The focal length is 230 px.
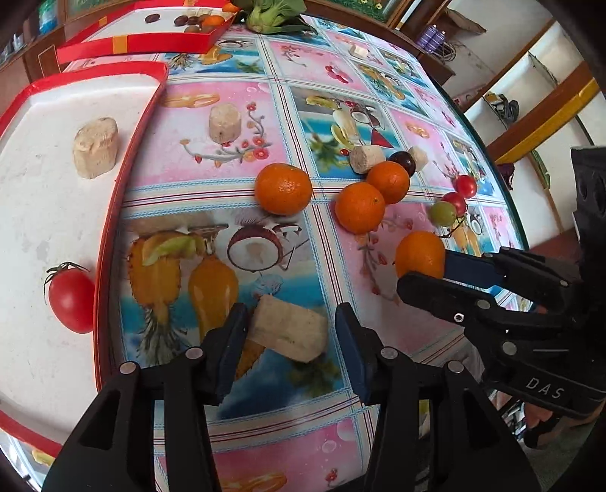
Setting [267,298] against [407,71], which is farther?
[407,71]

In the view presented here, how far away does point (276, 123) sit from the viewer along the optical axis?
0.603 feet

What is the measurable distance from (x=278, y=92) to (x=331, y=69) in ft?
0.43

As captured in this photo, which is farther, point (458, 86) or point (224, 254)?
point (458, 86)

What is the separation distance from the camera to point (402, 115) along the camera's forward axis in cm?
26.7

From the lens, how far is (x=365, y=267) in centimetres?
16.1

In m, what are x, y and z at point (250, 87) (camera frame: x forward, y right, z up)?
(0.192, -0.041, 0.162)

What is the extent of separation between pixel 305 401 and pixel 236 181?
14.9 centimetres

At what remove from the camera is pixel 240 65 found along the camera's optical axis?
0.20 m

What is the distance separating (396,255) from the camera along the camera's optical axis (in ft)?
0.39

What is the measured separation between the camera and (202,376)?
0.221 feet

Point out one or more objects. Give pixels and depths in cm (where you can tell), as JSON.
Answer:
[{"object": "tomato", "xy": [71, 297]}, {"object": "pale chunk", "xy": [290, 327], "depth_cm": 11.1}, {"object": "red tray", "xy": [114, 212], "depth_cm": 9.9}]

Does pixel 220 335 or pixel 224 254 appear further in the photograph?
pixel 224 254

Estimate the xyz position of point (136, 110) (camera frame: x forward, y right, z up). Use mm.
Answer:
(142, -134, 119)

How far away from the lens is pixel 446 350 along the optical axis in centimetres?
15.7

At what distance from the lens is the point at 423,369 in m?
0.07

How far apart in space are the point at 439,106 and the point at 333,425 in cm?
57.6

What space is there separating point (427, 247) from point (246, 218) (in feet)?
0.36
